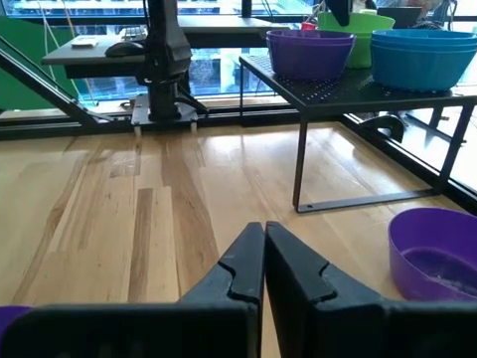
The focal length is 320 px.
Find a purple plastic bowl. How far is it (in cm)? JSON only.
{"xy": [460, 260], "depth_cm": 32.1}
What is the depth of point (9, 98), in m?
2.880
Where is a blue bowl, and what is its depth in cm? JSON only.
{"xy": [424, 71], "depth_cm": 36.0}
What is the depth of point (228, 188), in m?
0.448
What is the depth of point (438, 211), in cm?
32.6
